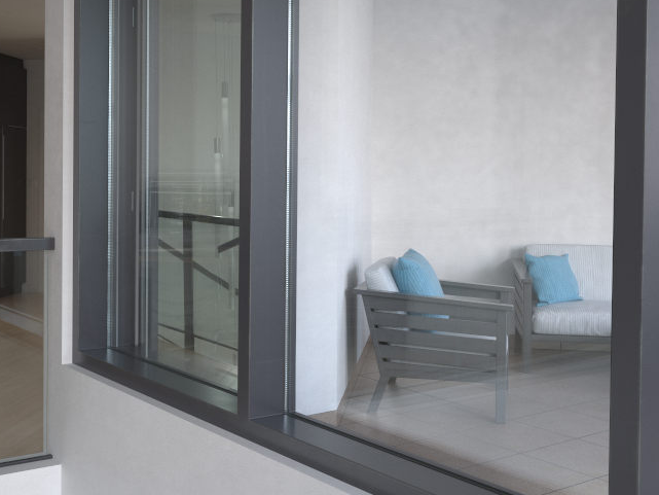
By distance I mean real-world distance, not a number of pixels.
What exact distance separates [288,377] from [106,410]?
0.94m

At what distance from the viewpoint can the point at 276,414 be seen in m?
2.68

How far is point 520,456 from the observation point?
78.9 inches

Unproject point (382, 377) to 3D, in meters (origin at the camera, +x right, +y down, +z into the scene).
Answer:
(0.13, 0.33, 2.35)

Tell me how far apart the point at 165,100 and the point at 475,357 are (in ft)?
5.38

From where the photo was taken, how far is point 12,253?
3552 mm

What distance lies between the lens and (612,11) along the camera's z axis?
1.78m

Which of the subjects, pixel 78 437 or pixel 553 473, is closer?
pixel 553 473

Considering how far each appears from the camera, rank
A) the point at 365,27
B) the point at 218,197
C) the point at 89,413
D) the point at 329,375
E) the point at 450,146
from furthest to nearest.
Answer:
1. the point at 89,413
2. the point at 218,197
3. the point at 329,375
4. the point at 365,27
5. the point at 450,146

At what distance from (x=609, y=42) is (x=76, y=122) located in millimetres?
2335

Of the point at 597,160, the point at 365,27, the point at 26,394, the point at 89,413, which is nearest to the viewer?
the point at 597,160

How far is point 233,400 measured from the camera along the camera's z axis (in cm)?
283

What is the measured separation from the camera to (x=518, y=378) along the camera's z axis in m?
2.00

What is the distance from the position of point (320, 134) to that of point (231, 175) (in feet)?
1.55

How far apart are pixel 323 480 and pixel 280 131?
0.97 meters

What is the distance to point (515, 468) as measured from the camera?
2018 millimetres

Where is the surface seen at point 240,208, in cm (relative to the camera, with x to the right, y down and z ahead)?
(-26, -11, 262)

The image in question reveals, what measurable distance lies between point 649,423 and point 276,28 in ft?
4.93

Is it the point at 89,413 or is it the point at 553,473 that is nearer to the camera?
the point at 553,473

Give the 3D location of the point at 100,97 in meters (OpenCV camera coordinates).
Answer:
(-0.91, -0.60, 3.56)

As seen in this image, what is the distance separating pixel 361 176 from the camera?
2384 millimetres

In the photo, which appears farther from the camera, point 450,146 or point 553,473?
point 450,146

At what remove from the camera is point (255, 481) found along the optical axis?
2.52 meters
